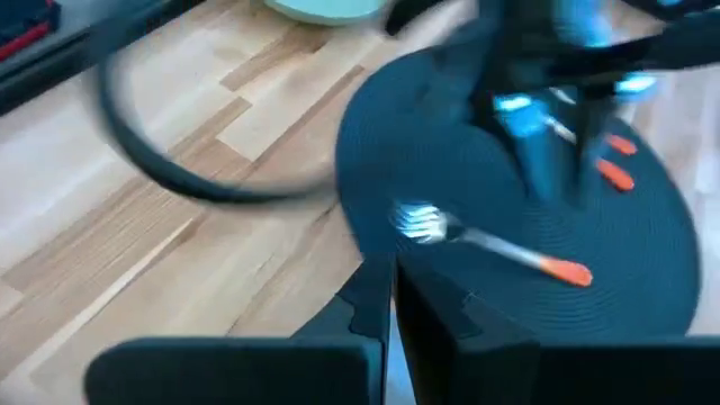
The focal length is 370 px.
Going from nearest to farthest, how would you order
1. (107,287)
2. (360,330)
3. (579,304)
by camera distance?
(360,330) → (107,287) → (579,304)

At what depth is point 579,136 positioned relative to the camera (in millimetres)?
243

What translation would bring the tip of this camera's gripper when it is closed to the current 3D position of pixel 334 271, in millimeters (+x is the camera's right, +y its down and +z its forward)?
(-34, 35, 191)

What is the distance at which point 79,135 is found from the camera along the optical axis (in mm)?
312

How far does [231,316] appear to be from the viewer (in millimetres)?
269

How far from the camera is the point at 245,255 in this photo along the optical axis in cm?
29.2

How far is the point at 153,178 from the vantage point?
307 mm

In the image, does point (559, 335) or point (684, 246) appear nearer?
point (559, 335)

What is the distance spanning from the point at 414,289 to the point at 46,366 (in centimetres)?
27.9

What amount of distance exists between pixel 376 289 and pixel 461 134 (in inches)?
13.71

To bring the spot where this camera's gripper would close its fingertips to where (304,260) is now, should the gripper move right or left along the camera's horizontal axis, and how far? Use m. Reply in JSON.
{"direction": "left", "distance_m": 0.059}

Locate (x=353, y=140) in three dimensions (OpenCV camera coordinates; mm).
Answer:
(-10, -65, 364)

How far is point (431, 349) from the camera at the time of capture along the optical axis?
0.069 meters

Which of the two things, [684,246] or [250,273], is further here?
[684,246]

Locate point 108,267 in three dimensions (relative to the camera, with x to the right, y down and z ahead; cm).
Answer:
(-18.9, 4.6, 26.8)

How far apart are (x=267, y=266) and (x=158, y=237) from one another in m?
0.088

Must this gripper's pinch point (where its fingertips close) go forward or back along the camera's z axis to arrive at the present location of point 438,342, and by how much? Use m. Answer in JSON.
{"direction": "back", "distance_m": 0.044}

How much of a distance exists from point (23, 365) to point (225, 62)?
30.4cm

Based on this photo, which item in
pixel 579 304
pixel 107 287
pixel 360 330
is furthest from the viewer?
pixel 579 304

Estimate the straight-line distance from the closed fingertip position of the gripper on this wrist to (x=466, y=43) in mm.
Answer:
149

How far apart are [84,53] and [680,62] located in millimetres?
459

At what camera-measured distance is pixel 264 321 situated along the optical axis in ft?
0.892

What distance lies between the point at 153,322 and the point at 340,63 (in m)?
0.316

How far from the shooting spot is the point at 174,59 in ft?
1.220

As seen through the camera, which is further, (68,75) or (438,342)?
(68,75)

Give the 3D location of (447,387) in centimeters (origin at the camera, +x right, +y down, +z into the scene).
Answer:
(1.4, 3.1, 6.2)

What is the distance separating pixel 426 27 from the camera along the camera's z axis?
0.477 m
